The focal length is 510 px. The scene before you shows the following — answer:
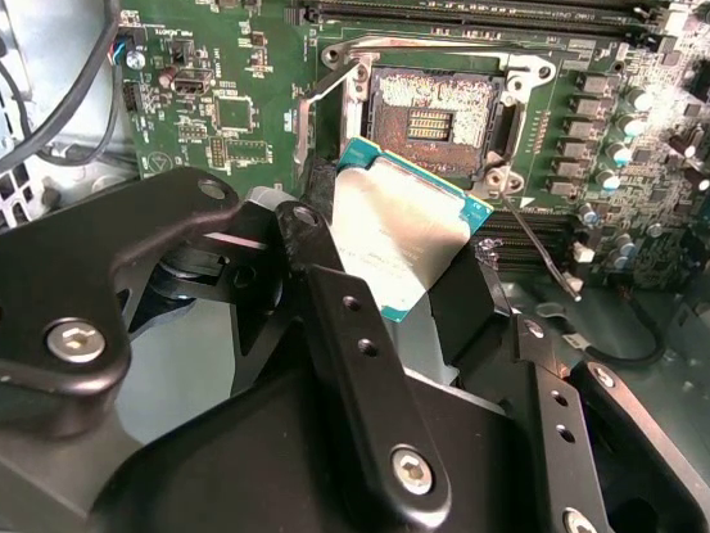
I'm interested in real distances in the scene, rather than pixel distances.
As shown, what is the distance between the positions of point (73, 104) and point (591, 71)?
21.3 centimetres

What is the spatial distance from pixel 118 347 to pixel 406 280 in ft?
0.32

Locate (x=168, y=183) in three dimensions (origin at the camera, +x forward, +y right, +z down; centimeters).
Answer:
(10.1, -3.7, -1.7)

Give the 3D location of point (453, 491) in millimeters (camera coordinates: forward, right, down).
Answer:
(72, 14, 31)

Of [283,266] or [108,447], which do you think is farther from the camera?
[283,266]

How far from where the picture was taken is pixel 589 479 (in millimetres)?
78

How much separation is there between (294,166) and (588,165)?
14.5 centimetres

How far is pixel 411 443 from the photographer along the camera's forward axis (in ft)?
0.22

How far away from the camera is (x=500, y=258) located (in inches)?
11.23

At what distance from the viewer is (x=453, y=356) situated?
0.13 metres

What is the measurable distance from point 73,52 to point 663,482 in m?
0.27

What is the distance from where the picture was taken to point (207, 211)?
0.327 feet

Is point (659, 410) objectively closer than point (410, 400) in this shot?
No

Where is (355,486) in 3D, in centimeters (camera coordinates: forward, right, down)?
(6.2, 0.0, 2.7)

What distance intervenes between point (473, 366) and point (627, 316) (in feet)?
0.65

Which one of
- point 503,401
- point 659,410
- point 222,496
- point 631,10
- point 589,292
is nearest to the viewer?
point 222,496

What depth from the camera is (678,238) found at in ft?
0.89

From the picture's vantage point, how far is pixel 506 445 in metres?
0.09

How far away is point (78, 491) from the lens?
0.191 ft

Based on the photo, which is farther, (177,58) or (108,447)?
(177,58)

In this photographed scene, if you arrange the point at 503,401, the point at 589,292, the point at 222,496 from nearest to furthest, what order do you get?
the point at 222,496
the point at 503,401
the point at 589,292

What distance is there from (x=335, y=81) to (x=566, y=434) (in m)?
0.18

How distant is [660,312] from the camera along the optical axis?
28.1cm
